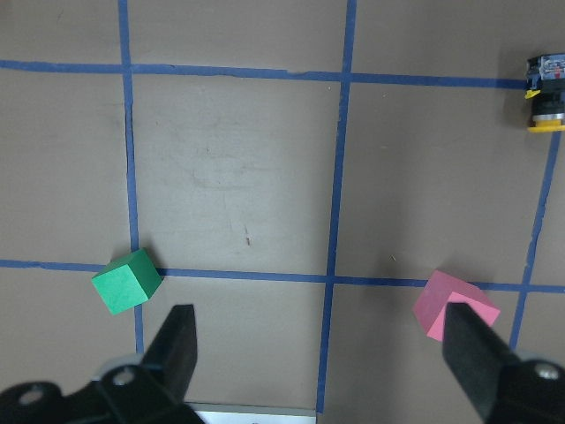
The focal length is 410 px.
[request] I'd like the distance from the camera to pixel [522, 101]. (in mm) No need to be exact. Leave out the unit.
[reply] 451
[request] Less than 890 mm between the lens and pixel [2, 344]?
[reply] yes
[request] Say the depth of pixel [89, 147]. (in mm) No need to be exact. Leave out the unit.
[reply] 472
[request] Checking: how far is pixel [171, 57] from my camera right now? (in mm) No need to be exact. Leave out the unit.
[reply] 445
